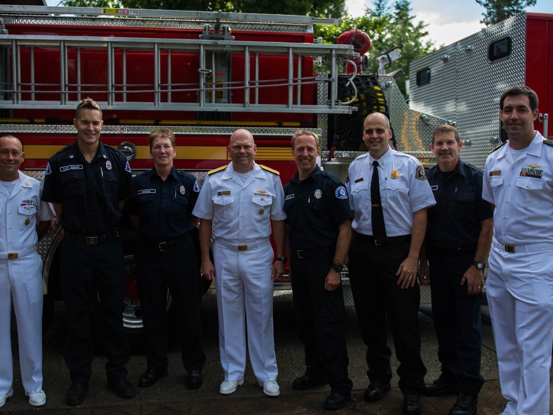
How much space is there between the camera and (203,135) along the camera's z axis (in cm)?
432

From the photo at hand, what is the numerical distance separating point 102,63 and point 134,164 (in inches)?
35.0

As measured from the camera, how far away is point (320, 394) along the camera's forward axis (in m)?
3.80

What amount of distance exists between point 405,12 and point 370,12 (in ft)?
23.9

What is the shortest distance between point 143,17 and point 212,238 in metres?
1.95

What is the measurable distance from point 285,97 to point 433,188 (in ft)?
5.09

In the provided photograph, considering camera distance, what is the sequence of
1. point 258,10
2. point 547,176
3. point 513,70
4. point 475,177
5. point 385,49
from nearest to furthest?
point 547,176 < point 475,177 < point 513,70 < point 258,10 < point 385,49

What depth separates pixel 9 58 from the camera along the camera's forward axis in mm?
4245

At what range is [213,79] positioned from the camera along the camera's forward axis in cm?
436

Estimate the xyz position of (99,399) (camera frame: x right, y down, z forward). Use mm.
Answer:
(-1193, 1293, 3743)

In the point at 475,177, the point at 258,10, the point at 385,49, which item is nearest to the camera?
the point at 475,177

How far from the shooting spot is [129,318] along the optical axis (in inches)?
177

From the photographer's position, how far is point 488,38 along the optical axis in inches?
219

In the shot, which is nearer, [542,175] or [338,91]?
[542,175]

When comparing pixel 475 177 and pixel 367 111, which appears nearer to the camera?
pixel 475 177

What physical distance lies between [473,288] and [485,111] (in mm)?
2751

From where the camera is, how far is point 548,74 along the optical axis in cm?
501

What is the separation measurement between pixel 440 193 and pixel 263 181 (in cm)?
117

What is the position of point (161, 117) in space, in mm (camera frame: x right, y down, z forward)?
(-923, -718, 4460)

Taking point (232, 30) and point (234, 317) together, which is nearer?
point (234, 317)

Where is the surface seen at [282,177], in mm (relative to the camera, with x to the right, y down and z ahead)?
(44, -242, 4418)

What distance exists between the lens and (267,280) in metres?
3.81

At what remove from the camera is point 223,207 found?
3746 millimetres
